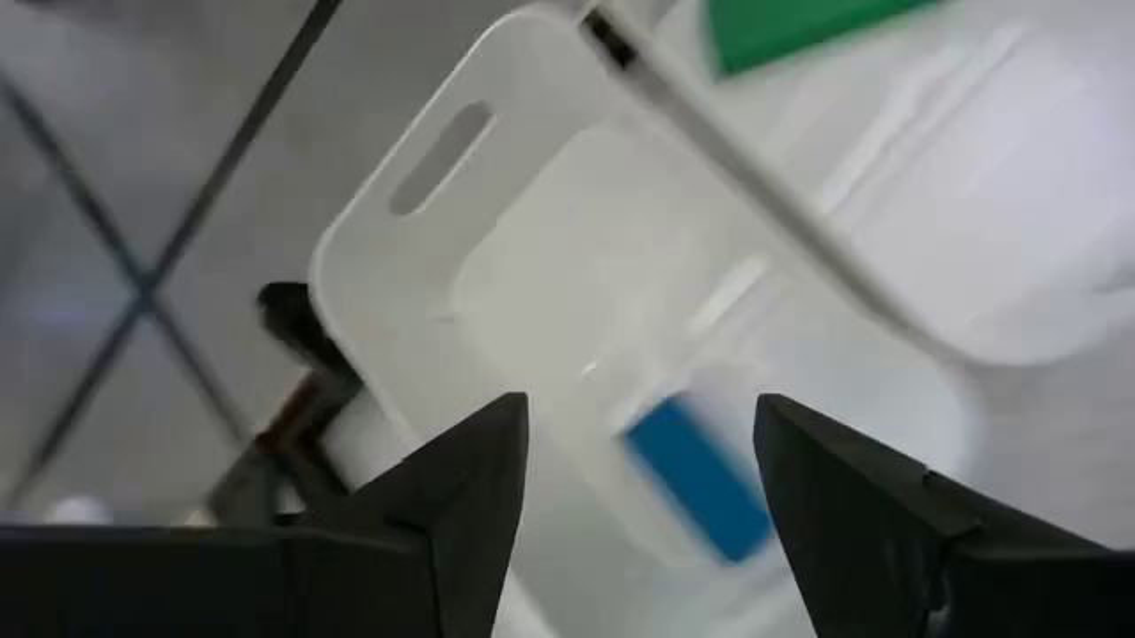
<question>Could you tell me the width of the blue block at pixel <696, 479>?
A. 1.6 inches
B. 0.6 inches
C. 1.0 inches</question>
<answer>C.</answer>
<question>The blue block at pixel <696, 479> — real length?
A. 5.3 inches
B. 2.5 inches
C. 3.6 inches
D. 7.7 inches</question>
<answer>B.</answer>
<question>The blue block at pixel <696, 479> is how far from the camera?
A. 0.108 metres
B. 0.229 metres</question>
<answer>B.</answer>
